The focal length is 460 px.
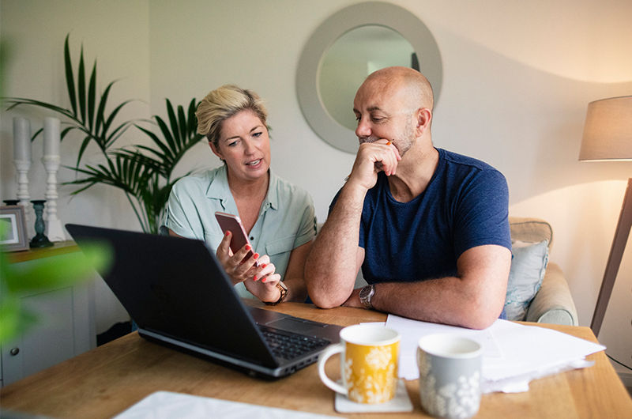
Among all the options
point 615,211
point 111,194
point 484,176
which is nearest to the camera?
point 484,176

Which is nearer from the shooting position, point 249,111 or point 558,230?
point 249,111

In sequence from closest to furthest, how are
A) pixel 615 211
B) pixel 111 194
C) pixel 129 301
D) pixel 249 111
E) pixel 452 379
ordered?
pixel 452 379, pixel 129 301, pixel 249 111, pixel 615 211, pixel 111 194

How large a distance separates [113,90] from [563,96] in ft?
8.42

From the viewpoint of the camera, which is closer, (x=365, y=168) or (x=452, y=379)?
(x=452, y=379)

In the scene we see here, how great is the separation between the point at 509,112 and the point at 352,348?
7.01ft

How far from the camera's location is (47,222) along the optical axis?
2238 mm

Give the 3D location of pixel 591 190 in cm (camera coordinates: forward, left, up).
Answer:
(231, -137, 9)

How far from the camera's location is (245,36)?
9.58 ft

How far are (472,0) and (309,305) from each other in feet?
6.52

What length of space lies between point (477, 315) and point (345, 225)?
0.46m

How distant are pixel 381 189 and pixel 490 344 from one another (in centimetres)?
73

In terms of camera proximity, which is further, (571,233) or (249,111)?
(571,233)

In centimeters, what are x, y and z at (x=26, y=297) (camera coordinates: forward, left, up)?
(22, 14, -4)

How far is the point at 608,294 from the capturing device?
6.84ft

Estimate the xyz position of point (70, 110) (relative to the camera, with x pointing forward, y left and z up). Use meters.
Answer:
(2.59, 1.37, 0.55)

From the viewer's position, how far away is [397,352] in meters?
0.65

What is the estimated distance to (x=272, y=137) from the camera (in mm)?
2861

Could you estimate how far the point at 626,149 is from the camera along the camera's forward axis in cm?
186

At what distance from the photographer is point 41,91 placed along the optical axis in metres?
2.38

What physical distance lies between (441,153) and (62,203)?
2107 millimetres

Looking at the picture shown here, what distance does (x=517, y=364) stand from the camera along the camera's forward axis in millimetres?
765

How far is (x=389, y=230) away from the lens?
1449 millimetres
